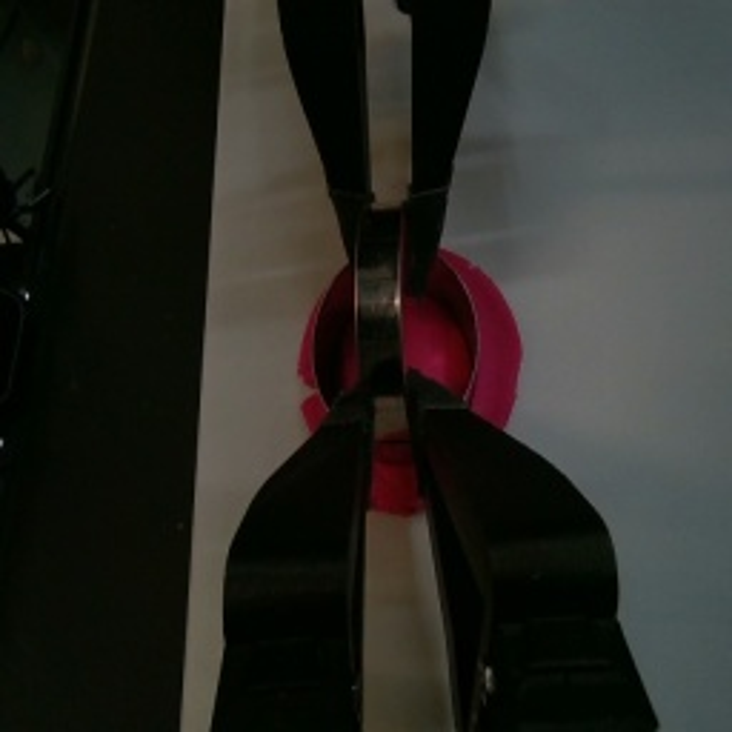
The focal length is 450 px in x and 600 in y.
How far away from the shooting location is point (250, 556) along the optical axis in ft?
0.237

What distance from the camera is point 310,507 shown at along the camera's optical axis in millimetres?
83

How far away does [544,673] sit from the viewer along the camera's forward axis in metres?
0.065

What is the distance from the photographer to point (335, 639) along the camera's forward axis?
0.231 feet

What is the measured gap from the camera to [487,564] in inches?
2.81

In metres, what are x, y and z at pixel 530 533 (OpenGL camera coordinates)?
(0.027, -0.020, -0.073)

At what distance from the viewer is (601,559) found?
0.231 ft

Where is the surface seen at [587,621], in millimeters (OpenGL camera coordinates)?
(36, -30, -70)

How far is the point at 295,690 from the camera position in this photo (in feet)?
0.215

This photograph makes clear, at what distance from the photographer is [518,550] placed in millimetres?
71

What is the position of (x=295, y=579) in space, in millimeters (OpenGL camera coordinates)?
(-11, -25, -71)

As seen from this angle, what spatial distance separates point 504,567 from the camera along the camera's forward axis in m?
0.070
